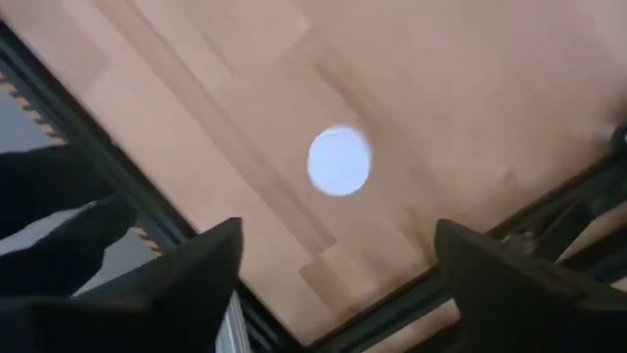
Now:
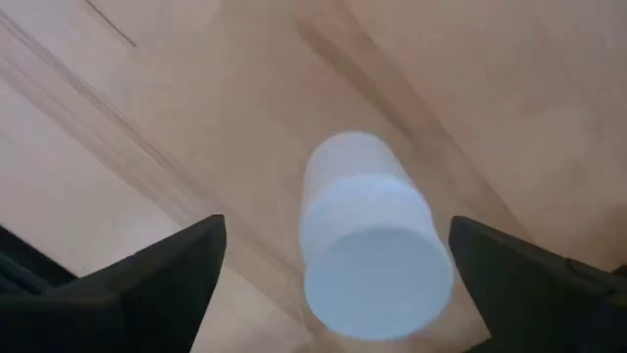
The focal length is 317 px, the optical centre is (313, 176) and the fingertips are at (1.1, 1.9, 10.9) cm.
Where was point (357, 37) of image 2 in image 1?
[347, 72]
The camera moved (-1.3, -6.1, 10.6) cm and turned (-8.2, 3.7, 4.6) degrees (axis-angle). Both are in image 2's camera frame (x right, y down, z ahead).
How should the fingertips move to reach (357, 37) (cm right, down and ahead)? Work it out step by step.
Match in image 1: (347, 72)
Lens distortion: small
With the camera's turn undone = (347, 72) rotated by (8.2, -3.7, -4.6) degrees = (317, 18)
Shift in x = 317 − 357 = -40 px
Pixels from centre = 317 − 313 = 4 px
Depth = (focal length × move right − pixels from centre × move ahead) ÷ shift = (317 × (-1.3) − 4 × 10.6) ÷ (-40) = (-412.1 − 42.4) ÷ (-40) = -454.5 ÷ (-40) = 11.4 cm
Right of the camera = (x − centre x) × depth ÷ focal length = (357 − 313) × 11.4 ÷ 317 = 1.6 cm
Down from the camera = (y − centre y) × depth ÷ focal length = (37 − 176) × 11.4 ÷ 317 = -5.0 cm
From the fingertips = (right, down, depth) − fingertips = (1.6, -5.0, 11.4) − (1.1, 1.9, 10.9) = (0.5, -6.9, 0.5) cm
Is that point where the fingertips would close? no
